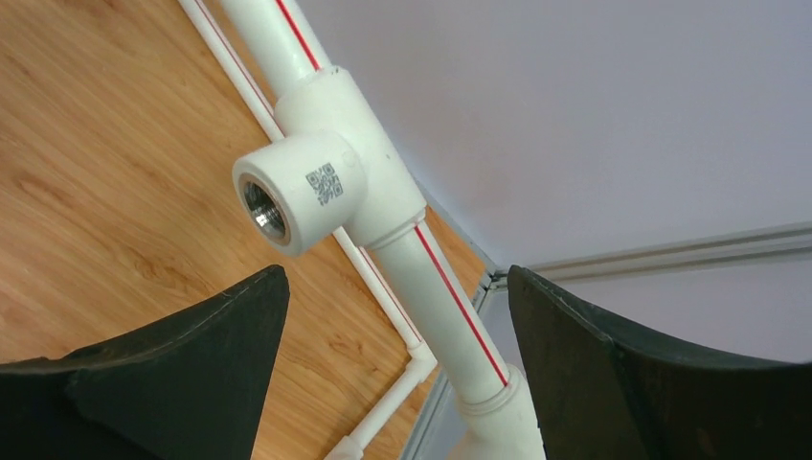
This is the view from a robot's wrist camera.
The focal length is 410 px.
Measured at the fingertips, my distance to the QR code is 42 millimetres.
